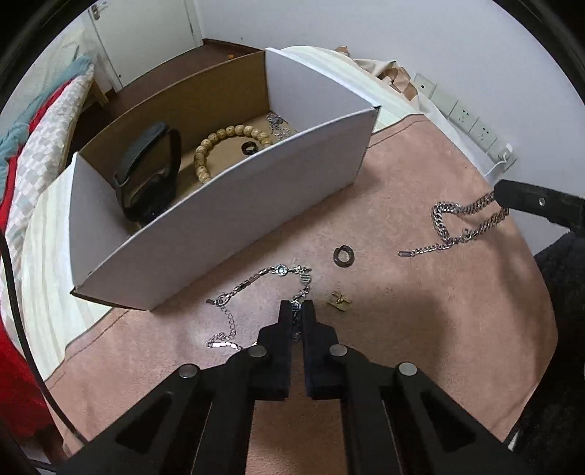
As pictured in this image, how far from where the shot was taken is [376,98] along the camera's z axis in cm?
20.7

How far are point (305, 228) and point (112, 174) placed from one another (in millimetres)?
168

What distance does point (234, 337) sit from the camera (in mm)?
123

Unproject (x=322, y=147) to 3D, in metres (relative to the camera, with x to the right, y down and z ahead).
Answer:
(0.013, -0.048, 0.100)

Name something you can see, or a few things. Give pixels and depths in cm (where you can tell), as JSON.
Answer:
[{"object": "dark ring", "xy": [342, 255]}, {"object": "black watch", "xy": [149, 175]}, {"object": "small gold earring", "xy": [339, 300], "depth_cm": 13.1}, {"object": "wooden bead bracelet", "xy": [219, 146]}, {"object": "thin silver bracelet", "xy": [281, 270]}, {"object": "thick silver chain bracelet", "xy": [457, 223]}]

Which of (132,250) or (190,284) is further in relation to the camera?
(190,284)

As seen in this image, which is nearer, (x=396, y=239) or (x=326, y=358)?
(x=326, y=358)

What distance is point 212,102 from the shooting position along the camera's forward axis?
14.9 centimetres

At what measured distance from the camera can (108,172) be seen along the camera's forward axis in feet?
0.427

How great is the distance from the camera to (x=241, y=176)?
85mm

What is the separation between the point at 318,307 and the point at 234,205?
0.076 meters

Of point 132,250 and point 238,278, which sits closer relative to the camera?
point 132,250

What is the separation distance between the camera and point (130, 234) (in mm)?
145

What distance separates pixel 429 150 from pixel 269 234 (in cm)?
17.8

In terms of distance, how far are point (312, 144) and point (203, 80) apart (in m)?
0.118

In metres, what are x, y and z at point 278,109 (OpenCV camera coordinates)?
(-0.015, -0.128, 0.179)

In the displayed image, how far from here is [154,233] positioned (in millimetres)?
76

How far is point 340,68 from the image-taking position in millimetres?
228
